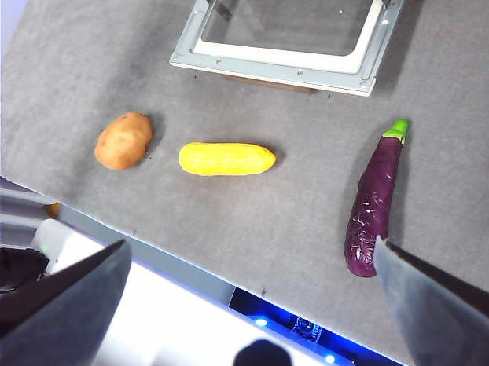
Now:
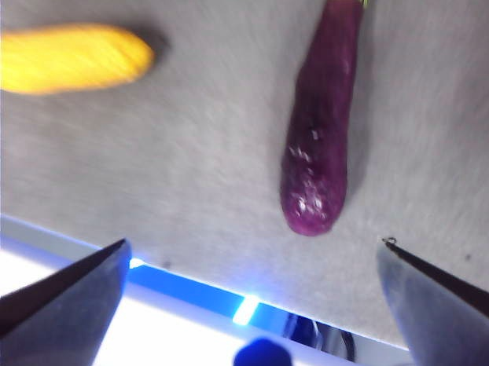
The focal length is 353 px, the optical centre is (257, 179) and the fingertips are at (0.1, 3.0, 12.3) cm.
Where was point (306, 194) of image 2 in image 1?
[361, 246]
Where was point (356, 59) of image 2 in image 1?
[396, 172]
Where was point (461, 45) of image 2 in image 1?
[462, 172]
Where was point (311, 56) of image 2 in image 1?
[368, 168]
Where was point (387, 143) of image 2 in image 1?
[415, 226]
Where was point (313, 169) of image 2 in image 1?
[366, 230]
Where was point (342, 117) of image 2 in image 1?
[386, 202]
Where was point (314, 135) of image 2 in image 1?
[368, 210]
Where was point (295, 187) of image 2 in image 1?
[354, 241]
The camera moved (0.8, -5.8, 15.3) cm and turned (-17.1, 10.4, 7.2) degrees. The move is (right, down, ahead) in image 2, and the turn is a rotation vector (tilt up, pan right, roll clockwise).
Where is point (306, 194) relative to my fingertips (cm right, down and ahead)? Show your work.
Match in image 1: (361, 246)
Lens distortion: small
Corrected for the turn = (361, 246) rotated by (17.1, -10.4, -7.2) degrees = (294, 130)
Shift in y = 130 - 194 = -64 px
Pixels from centre = 130 - 179 = -49 px
Depth = (focal length · move down - pixels from centre · move ahead) / shift = (353 · (-5.8) - (-49) · 15.3) / (-64) = (-2047.4 - (-749.7)) / (-64) = -1297.7 / (-64) = 20.3 cm
Right of the camera = (x - centre x) · depth / focal length = (306 - 257) · 20.3 / 353 = 2.8 cm
Down from the camera = (y - centre y) · depth / focal length = (194 - 179) · 20.3 / 353 = 0.9 cm
From the fingertips = (right, down, depth) - fingertips = (2.8, 0.9, 20.3) - (0.1, 3.0, 12.3) = (2.7, -2.1, 8.0) cm
Is that point where the fingertips would close? no
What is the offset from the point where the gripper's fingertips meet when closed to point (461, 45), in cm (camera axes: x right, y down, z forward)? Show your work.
Match in image 1: (462, 172)
Lens distortion: small
Corrected for the turn = (462, 172) rotated by (17.1, -10.4, -7.2) degrees = (384, 46)
Shift in x = 384 - 461 = -77 px
Pixels from centre = 384 - 257 = 127 px
Depth = (focal length · move right - pixels from centre · move ahead) / shift = (353 · 0.8 - 127 · 15.3) / (-77) = (282.4 - 1943.1) / (-77) = -1660.7 / (-77) = 21.6 cm
Right of the camera = (x - centre x) · depth / focal length = (461 - 257) · 21.6 / 353 = 12.5 cm
Down from the camera = (y - centre y) · depth / focal length = (45 - 179) · 21.6 / 353 = -8.2 cm
From the fingertips = (right, down, depth) - fingertips = (12.5, -8.2, 21.6) - (0.1, 3.0, 12.3) = (12.4, -11.2, 9.3) cm
Is that point where the fingertips would close? no
